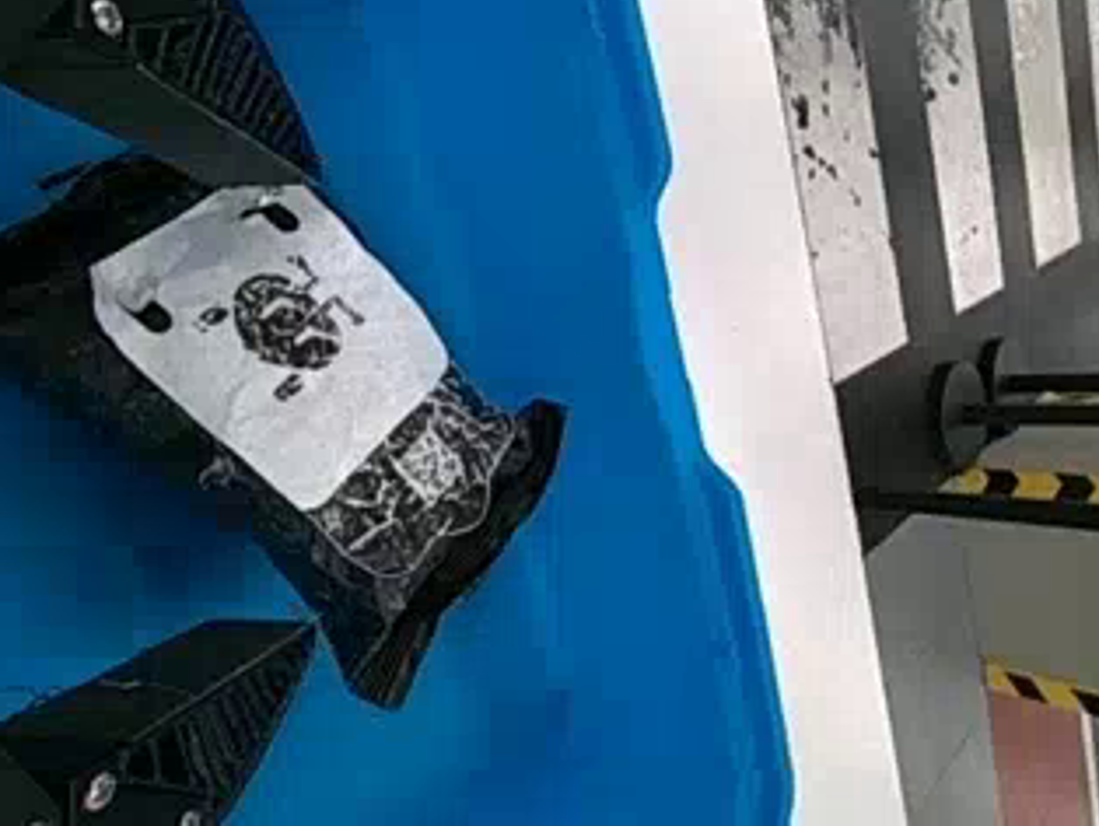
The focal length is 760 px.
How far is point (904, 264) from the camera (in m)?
2.063
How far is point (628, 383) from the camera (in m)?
0.207
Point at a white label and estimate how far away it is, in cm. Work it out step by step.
Position in the image: (257, 313)
Edges: (172, 226), (382, 436)
Span in the image = sqrt((382 - 172)^2 + (436 - 226)^2) = 297 px
True span: about 6.2 cm
Distance = focal length * true span / span in the image = 760 * 6.2 / 297 = 15.9 cm
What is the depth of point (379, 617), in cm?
17.0
